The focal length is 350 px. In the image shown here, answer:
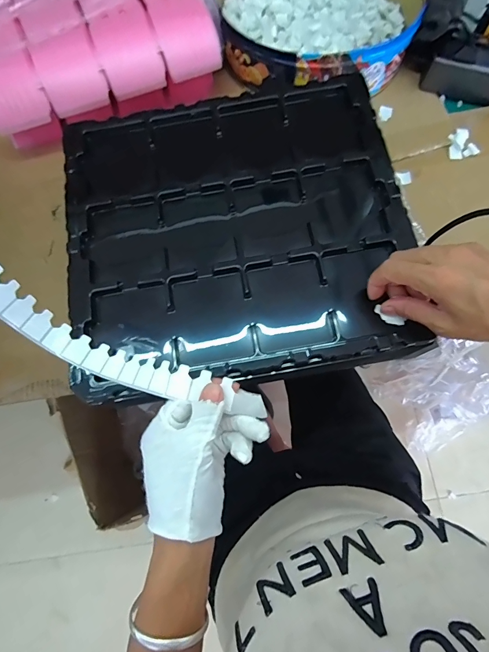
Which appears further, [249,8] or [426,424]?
[426,424]

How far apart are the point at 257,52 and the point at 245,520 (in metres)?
0.648

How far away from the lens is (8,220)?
0.494 meters

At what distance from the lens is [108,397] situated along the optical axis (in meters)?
0.340

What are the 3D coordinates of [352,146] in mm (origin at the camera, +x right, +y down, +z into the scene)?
(126, -207, 401)

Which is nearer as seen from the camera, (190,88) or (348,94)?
(348,94)

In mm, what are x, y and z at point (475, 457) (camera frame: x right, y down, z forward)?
(696, 396, 1020)

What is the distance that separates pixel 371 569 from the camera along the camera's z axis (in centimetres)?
24.6

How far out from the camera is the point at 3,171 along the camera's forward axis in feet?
1.715

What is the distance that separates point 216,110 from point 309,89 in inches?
4.54

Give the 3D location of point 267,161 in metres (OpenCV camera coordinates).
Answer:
(0.028, -0.192, 0.409)

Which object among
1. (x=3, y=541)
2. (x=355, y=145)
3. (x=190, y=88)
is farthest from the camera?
(x=3, y=541)

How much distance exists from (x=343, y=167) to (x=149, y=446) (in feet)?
1.171

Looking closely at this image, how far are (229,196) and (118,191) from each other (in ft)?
0.426

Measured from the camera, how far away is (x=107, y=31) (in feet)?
1.527

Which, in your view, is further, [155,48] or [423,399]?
[423,399]

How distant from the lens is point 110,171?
41.4 cm

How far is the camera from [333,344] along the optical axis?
1.123ft

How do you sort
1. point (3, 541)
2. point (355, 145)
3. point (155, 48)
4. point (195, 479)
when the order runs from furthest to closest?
1. point (3, 541)
2. point (155, 48)
3. point (355, 145)
4. point (195, 479)

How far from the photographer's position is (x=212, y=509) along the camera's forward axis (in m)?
0.271

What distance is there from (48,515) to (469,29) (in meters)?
1.477

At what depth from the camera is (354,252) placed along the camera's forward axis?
374 mm

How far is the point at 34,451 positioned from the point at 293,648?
115.3 centimetres
